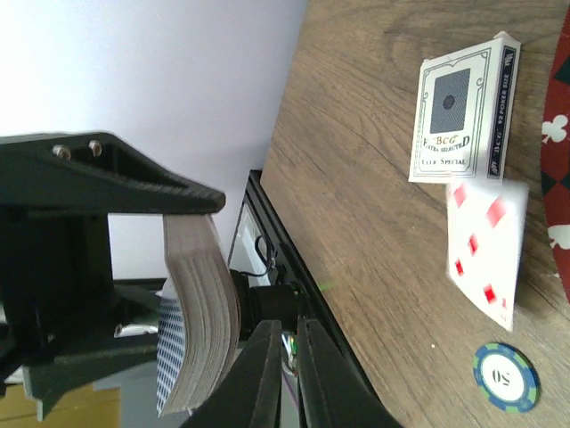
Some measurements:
[request] Where is the white card box seen at (466, 89) left-right relative to the gripper fingers, and how far? (in inches) A rough figure will do.
[reply] right 5 inches
[request] How far is the white card box seen at (466, 89) from the tool's pointing line, up or down, in the wrist camera image? (in inches) A rough figure will do.
[reply] up 2 inches
[request] Tell me the along-axis distance from the gripper's tips to the white card box seen at (466, 89). (in inches) A rough figure will do.
[reply] 7 inches
